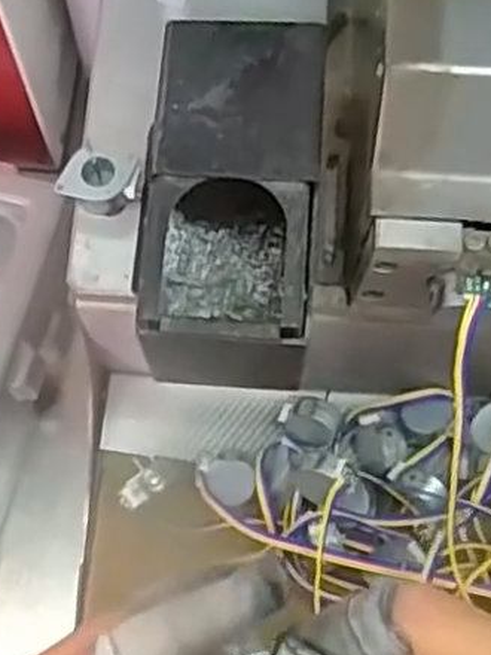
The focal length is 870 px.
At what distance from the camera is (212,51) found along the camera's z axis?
0.971 feet

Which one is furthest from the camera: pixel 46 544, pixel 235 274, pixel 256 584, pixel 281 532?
pixel 46 544

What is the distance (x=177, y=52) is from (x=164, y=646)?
192 millimetres

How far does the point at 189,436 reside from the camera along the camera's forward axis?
1.387 ft

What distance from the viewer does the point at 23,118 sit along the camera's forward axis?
46.9 centimetres

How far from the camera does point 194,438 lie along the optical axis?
0.422 metres

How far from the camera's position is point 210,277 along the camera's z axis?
32.8 centimetres

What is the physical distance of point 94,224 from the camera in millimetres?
344

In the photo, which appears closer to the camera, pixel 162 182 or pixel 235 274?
pixel 162 182

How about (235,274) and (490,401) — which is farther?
(490,401)

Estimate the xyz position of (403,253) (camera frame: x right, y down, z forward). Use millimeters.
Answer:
(50, -23, 282)

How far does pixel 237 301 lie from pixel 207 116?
6.9cm

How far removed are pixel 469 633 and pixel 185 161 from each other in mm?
163

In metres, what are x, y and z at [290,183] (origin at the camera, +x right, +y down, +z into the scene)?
(0.014, -0.045, 0.278)

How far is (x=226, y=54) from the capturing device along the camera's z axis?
296 mm

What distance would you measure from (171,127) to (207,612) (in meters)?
0.155

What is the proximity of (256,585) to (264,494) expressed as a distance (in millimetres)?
190

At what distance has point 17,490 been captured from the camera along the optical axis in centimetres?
49.8

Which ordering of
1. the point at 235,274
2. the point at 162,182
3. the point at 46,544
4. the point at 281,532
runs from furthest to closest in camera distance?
the point at 46,544 > the point at 281,532 > the point at 235,274 > the point at 162,182

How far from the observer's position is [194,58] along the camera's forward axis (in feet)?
0.969

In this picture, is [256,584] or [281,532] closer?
[256,584]

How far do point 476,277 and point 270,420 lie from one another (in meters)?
0.166

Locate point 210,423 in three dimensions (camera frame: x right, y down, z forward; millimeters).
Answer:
(-17, 47, 425)
